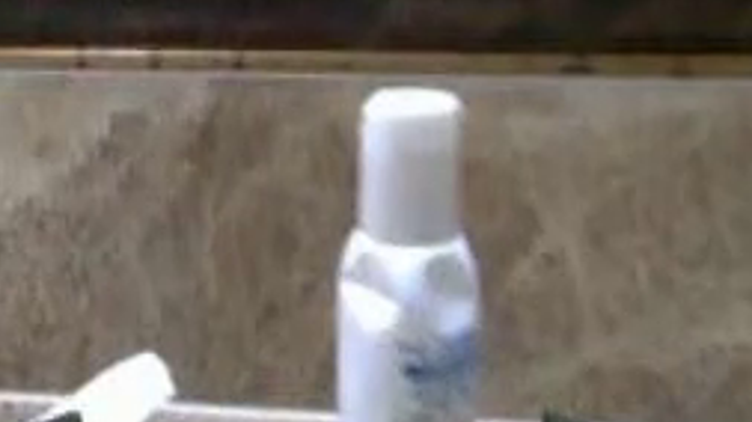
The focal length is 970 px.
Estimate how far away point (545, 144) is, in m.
0.43
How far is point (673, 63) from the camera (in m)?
0.42
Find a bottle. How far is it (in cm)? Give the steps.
Pixel: (411, 274)
Edges: (340, 320), (480, 320)
Size in pixels = 480 - 340 = 140 px
True size ~ 3.8 cm
Depth = focal length * true size / size in pixels = 970 * 3.8 / 140 = 26.3 cm
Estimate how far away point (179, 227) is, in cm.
45.5
